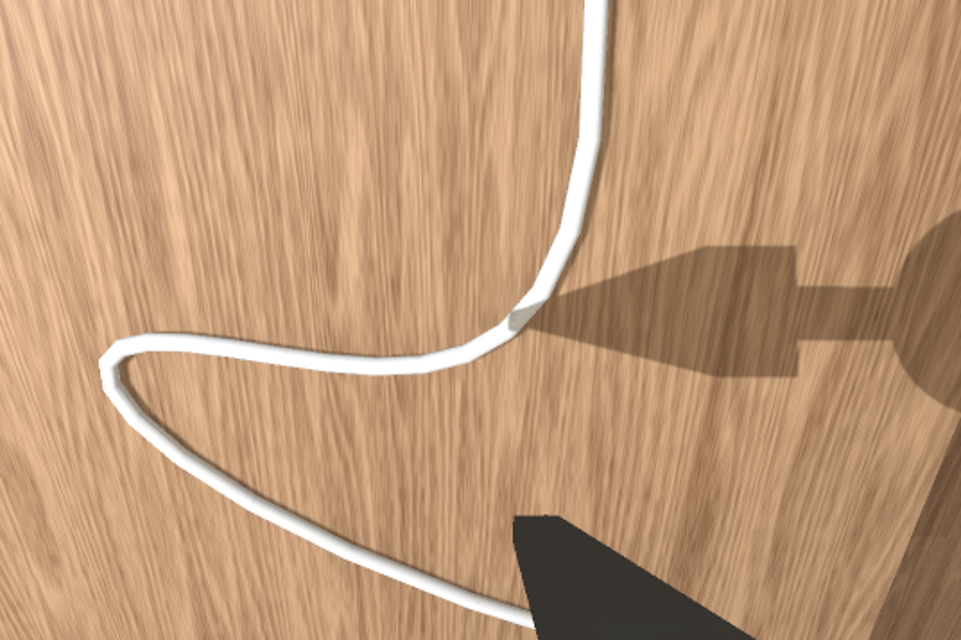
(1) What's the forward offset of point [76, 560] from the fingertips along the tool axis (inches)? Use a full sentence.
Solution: Along the gripper's pointing direction, point [76, 560] lies ahead of the fingertips by 8.4 in.
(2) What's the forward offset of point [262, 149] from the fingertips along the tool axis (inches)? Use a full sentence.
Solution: Along the gripper's pointing direction, point [262, 149] lies ahead of the fingertips by 5.8 in.
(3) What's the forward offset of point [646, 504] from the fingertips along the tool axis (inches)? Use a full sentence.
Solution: Along the gripper's pointing direction, point [646, 504] lies ahead of the fingertips by 7.4 in.
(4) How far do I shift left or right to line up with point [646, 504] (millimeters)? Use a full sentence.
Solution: The sideways correction needed to align the end effector with point [646, 504] is 136 mm to the right.
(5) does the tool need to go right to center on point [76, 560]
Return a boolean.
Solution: False
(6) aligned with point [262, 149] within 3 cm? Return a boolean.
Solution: False
